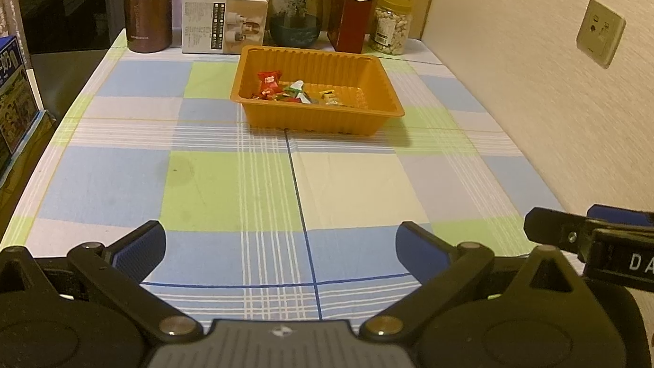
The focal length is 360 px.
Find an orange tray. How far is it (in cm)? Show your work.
Position in the image: (377, 117)
Edge pixels: (232, 85), (397, 97)
Apparent size = √((397 − 232)² + (97 − 85)²) = 165 px
Real size ≈ 27.4 cm
Distance = focal length × real size ÷ apparent size = 360 × 27.4 ÷ 165 = 59.8 cm
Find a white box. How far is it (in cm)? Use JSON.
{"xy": [224, 19], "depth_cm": 72.9}
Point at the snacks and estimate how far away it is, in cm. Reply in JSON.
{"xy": [290, 88], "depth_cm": 63.5}
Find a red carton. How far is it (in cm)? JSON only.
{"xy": [348, 20], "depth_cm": 79.0}
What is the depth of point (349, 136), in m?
0.584
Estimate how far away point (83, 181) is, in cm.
43.9
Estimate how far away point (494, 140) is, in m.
0.618
